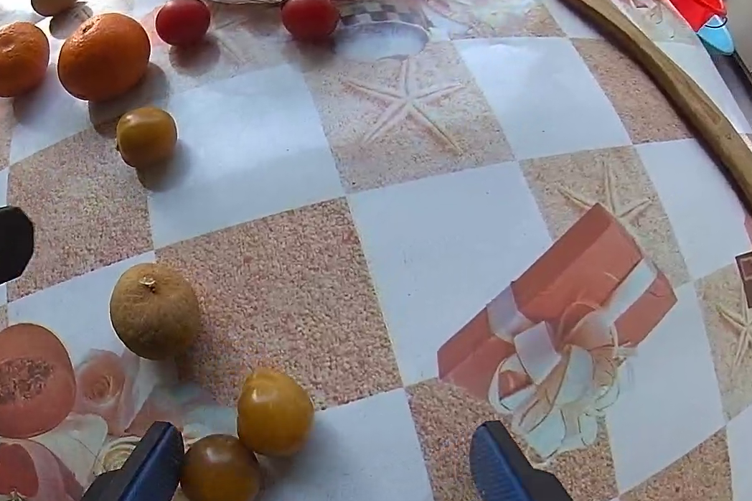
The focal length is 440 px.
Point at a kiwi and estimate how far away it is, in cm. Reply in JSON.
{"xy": [156, 316], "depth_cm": 11.0}
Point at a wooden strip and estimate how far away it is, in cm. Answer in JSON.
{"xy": [595, 12], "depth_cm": 15.3}
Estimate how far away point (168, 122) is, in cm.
13.2
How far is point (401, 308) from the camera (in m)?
0.13
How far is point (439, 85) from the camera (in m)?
0.15
